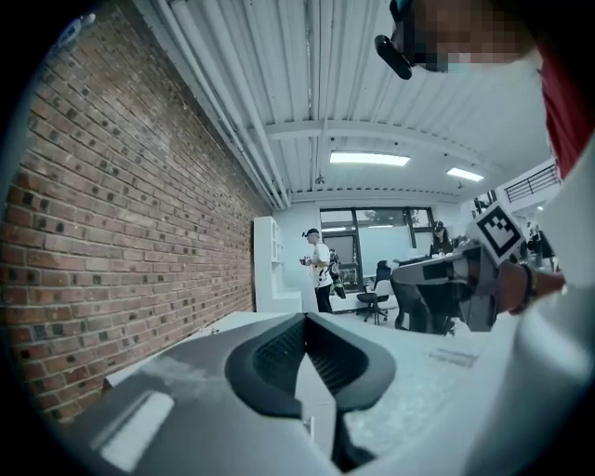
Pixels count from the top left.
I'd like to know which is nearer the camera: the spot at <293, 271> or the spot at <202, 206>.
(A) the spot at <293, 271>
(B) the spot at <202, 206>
B
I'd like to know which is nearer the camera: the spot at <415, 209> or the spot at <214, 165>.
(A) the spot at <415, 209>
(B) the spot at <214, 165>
B
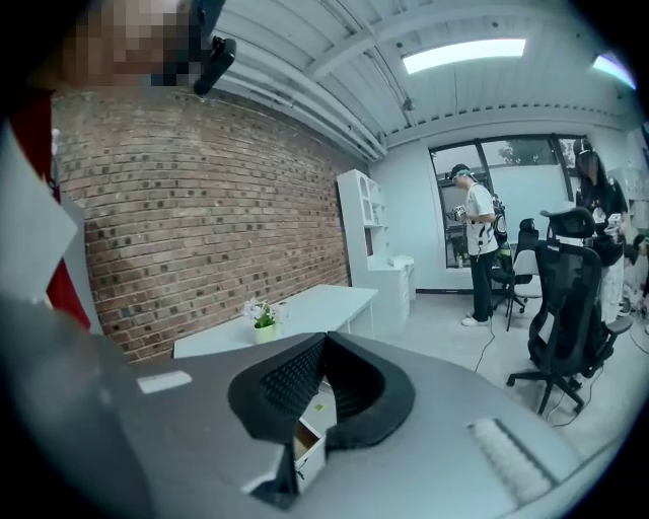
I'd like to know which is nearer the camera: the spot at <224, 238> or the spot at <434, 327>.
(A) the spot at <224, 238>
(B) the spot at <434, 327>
A
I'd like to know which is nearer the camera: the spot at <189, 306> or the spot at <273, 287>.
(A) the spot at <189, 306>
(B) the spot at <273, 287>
A
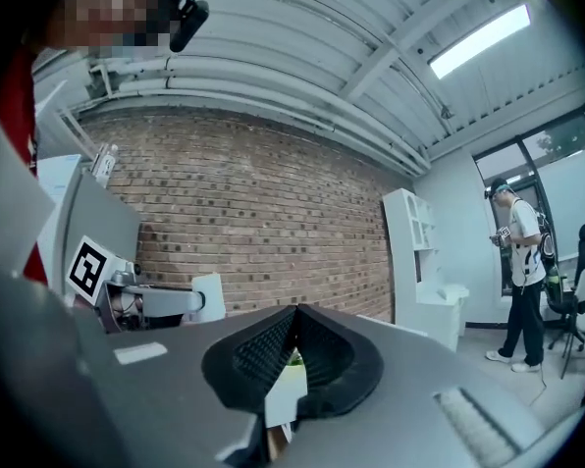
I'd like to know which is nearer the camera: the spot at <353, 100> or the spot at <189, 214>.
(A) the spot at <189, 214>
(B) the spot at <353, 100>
A
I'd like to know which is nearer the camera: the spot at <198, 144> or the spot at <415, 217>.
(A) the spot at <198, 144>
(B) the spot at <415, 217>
A
